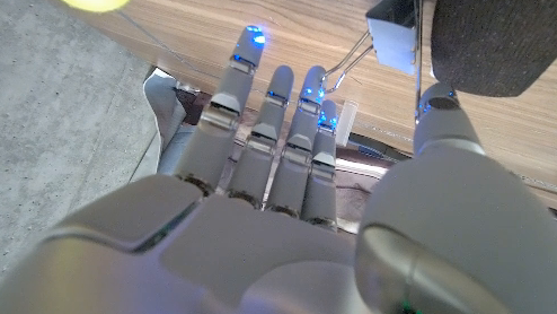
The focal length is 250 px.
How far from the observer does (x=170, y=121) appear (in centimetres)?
84.0

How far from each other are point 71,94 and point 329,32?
2.119ft

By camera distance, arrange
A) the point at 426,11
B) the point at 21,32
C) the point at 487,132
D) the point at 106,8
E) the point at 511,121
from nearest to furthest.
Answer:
the point at 426,11, the point at 106,8, the point at 511,121, the point at 487,132, the point at 21,32

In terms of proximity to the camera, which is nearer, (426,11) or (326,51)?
(426,11)

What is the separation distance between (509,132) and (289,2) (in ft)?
0.889

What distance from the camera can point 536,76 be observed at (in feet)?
0.398

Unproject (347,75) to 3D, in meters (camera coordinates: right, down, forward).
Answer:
(0.082, -0.089, 0.285)

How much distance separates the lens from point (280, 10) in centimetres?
21.8

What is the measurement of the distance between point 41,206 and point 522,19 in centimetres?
85.9

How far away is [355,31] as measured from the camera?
20.0 centimetres

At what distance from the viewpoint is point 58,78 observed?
1.911 feet

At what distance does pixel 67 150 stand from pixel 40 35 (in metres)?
0.238

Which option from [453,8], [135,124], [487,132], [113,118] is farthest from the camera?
[135,124]

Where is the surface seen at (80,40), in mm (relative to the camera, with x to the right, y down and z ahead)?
(-428, -237, 593)

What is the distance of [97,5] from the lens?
0.202 meters

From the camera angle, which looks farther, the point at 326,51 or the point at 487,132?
the point at 487,132

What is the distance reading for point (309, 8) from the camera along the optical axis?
0.648ft

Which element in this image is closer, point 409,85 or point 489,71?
point 489,71

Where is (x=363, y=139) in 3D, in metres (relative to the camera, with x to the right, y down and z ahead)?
(0.196, -0.037, 0.554)

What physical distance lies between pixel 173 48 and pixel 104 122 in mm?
358

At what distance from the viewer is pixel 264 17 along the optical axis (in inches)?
9.46

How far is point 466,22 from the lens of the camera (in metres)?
0.104

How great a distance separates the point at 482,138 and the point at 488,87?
8.46 inches
